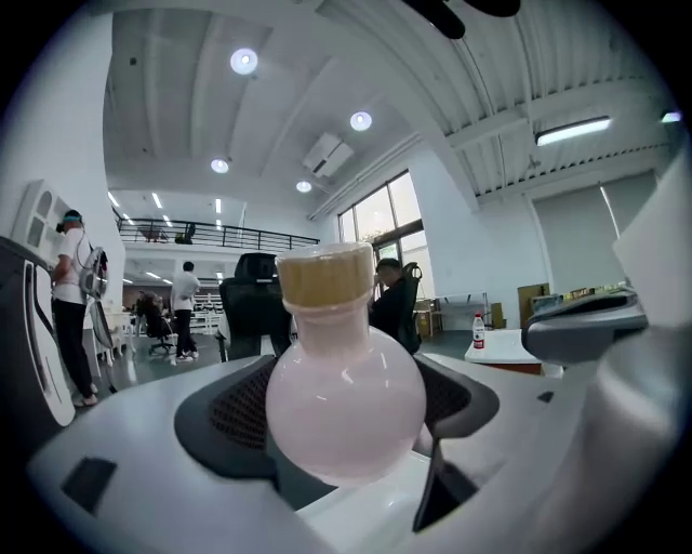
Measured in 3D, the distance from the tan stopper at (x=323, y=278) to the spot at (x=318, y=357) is 38 mm.
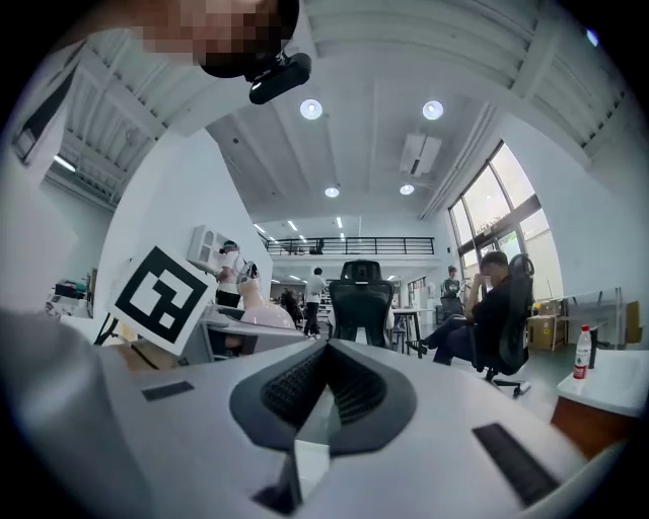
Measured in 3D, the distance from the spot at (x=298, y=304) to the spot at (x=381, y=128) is 6086 mm.
